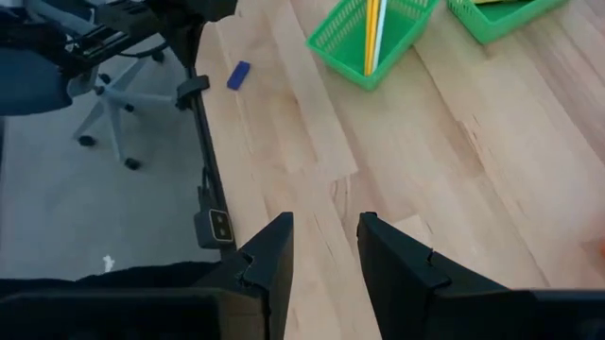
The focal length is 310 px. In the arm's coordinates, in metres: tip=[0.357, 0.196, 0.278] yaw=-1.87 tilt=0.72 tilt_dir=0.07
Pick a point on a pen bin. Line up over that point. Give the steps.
Pen bin: pixel (337, 39)
Where the gripper would land: (381, 255)
Offset right in the picture ~ -0.039 m
Offset up in the picture ~ 0.308 m
Picture right, in the arm's axes = (cos(yaw), sin(yaw)) = (cos(-1.87), sin(-1.87)) = (-0.295, -0.956)
Picture up, in the arm's axes = (-sin(yaw), cos(yaw)) = (0.956, -0.295)
Move = offset right * picture right + offset up * picture up = -0.039 * (-0.295, -0.956) + 0.308 * (0.956, -0.295) = (0.306, -0.054) m
Target = tip + move = (0.357, 0.196) + (0.306, -0.054) = (0.663, 0.142) m
Distance to move = sqrt(0.306**2 + (-0.054)**2) = 0.311 m
Lined up to begin with (within 0.02 m)? 0.311 >= 0.02, so no
